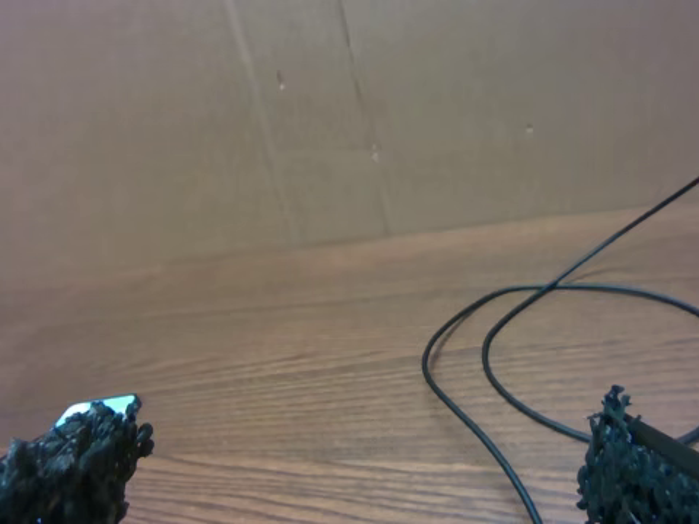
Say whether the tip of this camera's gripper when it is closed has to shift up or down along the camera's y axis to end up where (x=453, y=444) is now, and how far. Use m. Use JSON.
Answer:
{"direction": "down", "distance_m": 0.089}

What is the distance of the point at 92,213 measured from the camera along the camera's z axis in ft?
2.563

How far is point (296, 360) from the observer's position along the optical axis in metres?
0.449

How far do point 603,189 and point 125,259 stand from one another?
28.82 inches

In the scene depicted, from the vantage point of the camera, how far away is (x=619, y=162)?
0.539m

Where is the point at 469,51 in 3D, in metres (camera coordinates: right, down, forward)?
(0.137, -0.239, 0.529)

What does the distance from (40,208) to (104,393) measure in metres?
0.480

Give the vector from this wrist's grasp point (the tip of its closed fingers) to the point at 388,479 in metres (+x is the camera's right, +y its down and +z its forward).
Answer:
(0.022, 0.107, 0.211)

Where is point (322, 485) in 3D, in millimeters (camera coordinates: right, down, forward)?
(-18, 149, 315)

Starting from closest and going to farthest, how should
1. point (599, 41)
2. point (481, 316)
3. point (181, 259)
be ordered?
point (481, 316), point (599, 41), point (181, 259)

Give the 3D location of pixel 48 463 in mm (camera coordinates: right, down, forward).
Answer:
(-45, 30, 72)

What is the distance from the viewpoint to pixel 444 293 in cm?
49.0

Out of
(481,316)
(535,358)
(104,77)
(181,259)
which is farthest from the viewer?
(181,259)

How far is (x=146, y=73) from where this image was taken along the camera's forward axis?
0.645 meters

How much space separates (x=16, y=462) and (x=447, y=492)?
0.876ft

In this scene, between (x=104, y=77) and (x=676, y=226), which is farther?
(x=104, y=77)

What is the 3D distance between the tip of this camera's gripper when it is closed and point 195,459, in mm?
319

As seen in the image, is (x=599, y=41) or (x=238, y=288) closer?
(x=599, y=41)

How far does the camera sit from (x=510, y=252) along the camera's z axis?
0.532 m

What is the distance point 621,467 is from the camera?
0.083 meters

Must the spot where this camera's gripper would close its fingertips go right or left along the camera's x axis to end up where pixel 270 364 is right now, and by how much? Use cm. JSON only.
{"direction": "left", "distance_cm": 7.8}

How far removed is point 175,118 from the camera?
0.665m

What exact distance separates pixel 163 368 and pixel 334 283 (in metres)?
0.209

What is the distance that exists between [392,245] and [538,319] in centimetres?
25.3

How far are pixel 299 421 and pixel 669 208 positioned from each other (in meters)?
0.477

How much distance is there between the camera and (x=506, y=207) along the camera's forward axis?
59.9cm

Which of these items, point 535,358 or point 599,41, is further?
point 599,41
